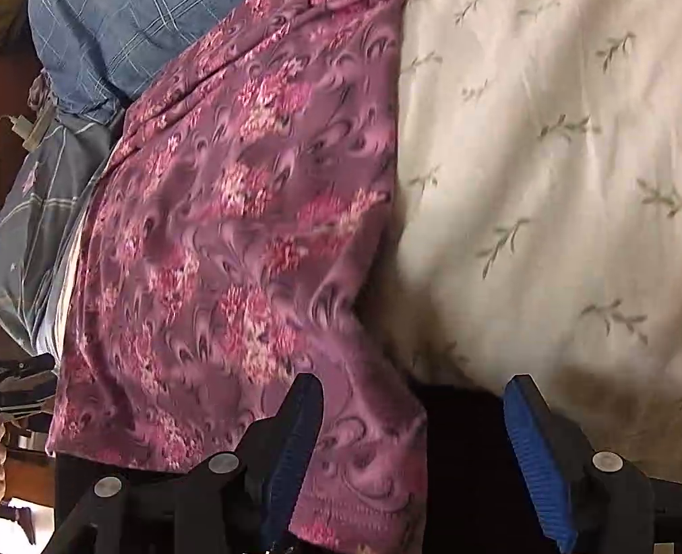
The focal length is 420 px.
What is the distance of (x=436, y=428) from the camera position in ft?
0.52

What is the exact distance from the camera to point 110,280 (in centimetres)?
35.0

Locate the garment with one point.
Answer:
[238,218]

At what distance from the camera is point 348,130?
20.8 cm

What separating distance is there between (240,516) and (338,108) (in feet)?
0.66

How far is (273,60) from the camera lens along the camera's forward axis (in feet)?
0.90

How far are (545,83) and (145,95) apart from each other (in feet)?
1.77

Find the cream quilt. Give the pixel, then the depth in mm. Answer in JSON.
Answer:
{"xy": [636, 150], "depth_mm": 123}

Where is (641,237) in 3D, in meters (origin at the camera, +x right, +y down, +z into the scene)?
(0.102, -0.014, 0.114)

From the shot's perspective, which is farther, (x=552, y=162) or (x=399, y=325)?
(x=399, y=325)

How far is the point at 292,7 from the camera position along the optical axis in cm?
29.4

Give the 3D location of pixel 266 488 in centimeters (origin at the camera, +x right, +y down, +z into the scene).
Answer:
(-1.6, 4.2, 7.5)

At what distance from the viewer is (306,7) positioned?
28.2 centimetres

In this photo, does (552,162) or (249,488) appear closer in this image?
(249,488)

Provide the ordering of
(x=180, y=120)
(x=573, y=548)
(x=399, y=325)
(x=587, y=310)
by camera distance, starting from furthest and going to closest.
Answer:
(x=180, y=120) > (x=399, y=325) > (x=587, y=310) > (x=573, y=548)

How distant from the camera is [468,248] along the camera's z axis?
0.16 meters

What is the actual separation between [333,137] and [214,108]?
15.2 centimetres

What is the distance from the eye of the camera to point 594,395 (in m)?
0.12

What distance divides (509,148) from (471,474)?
13.6 centimetres
